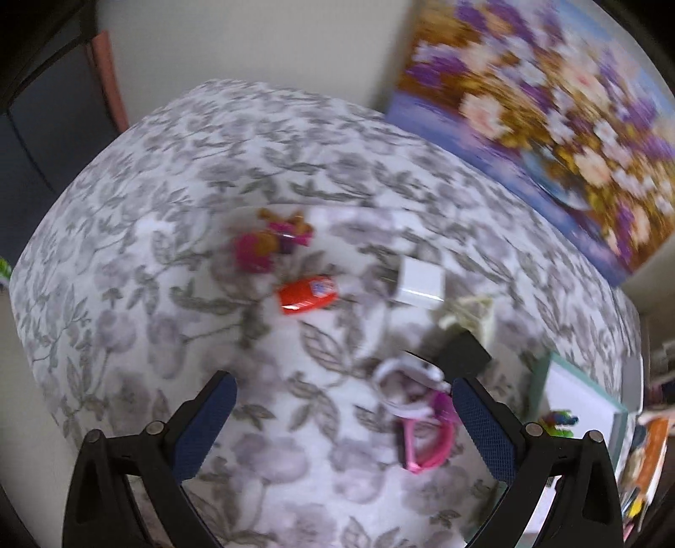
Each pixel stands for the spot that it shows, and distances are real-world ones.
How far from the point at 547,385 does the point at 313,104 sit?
0.565m

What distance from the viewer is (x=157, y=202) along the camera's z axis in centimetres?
25.8

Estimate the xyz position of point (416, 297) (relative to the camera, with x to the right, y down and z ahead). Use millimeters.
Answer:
(68, 1, 228)

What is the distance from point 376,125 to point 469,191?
0.189 metres

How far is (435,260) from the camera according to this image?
267 mm

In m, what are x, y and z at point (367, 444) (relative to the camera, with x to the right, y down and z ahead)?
(0.021, 0.125, 0.192)

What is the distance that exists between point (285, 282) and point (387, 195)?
166 mm

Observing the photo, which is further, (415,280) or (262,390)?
(415,280)

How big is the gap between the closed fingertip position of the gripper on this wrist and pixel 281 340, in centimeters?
10.2

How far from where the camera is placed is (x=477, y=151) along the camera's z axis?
0.334 meters

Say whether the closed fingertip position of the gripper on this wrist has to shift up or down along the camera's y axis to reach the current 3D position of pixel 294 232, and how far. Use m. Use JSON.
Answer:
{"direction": "up", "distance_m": 0.095}

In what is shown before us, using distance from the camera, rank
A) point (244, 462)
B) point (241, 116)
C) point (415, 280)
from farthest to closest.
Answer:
point (241, 116), point (415, 280), point (244, 462)

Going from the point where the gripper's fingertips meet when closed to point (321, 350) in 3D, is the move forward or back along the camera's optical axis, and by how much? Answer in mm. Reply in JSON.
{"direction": "forward", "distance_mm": 89}

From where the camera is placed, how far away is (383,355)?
22.4cm

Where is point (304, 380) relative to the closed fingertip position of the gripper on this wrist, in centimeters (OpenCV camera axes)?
(-3.1, 3.6, 7.8)

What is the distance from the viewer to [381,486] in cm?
17.8

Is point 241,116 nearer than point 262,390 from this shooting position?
No

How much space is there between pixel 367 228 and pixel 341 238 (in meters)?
0.033

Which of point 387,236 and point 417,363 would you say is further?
point 387,236

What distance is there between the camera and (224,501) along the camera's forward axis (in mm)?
154

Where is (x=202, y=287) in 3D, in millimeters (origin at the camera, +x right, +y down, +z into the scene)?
(-135, -9, 226)

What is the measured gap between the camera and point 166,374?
0.622 feet

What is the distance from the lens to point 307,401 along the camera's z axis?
0.201m

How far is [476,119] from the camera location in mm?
295

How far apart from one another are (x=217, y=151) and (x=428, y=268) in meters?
0.329

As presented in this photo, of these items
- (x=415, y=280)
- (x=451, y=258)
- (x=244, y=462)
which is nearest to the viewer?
(x=244, y=462)

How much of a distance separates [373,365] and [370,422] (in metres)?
0.050
